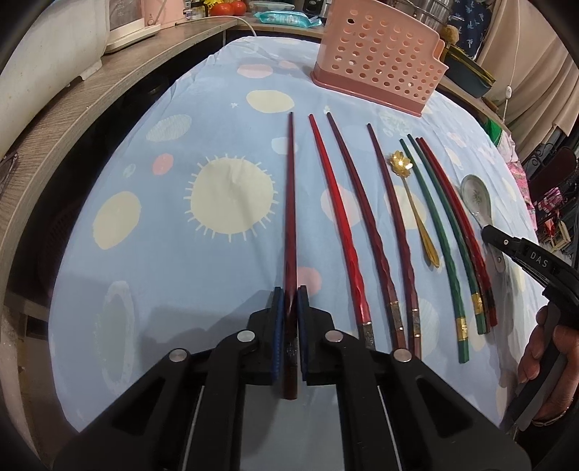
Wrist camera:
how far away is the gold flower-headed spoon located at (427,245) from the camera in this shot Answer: 16 cm
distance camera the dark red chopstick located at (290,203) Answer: 15 cm
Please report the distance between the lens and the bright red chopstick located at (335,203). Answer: 16 cm
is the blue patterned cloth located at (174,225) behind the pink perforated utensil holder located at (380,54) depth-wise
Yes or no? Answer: no
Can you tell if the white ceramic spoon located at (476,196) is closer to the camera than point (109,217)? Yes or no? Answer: no
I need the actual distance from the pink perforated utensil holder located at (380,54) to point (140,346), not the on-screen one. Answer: 37 cm
